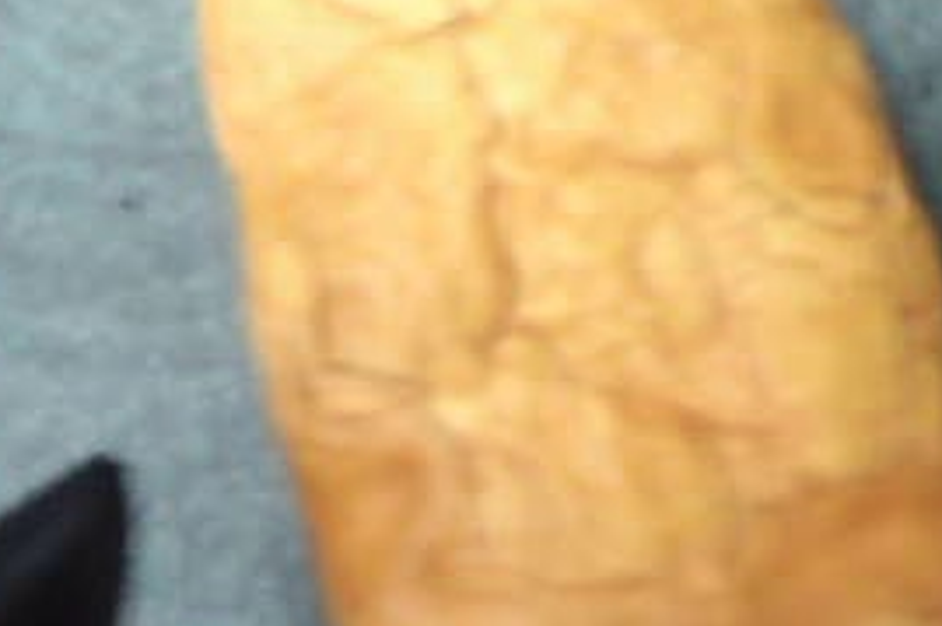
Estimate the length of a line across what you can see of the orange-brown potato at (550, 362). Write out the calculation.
True size ≈ 4.7 cm
Opposite edges: (285, 437), (939, 253)
Size in the image = √((939 − 285)² + (437 − 253)²) = 679 px
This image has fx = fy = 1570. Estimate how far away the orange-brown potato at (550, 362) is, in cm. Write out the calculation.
Distance = focal length × true size ÷ size in the image = 1570 × 4.7 ÷ 679 = 10.9 cm
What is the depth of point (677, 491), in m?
0.10
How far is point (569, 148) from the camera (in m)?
0.11
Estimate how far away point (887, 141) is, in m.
0.12
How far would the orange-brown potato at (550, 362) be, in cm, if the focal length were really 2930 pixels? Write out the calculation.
Distance = focal length × true size ÷ size in the image = 2930 × 4.7 ÷ 679 = 20.3 cm
